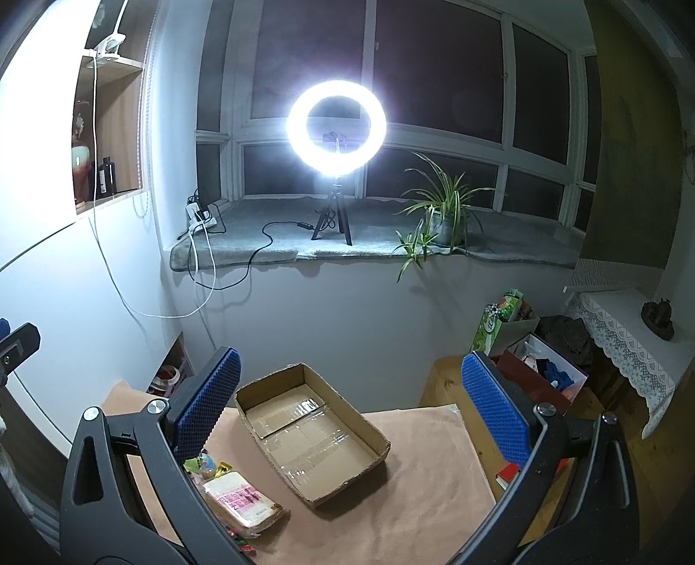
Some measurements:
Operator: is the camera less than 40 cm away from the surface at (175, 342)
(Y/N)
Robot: N.
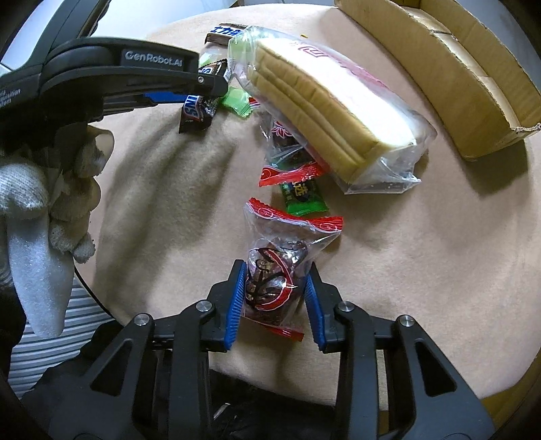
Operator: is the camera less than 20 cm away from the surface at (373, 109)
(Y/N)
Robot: Y.
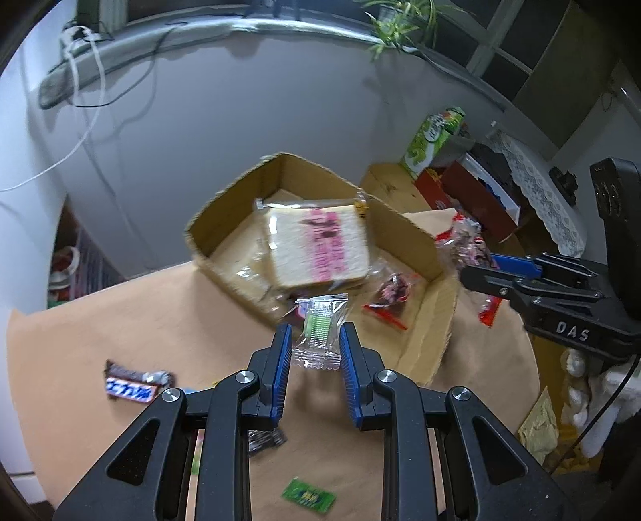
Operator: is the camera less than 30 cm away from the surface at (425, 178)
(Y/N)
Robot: N.
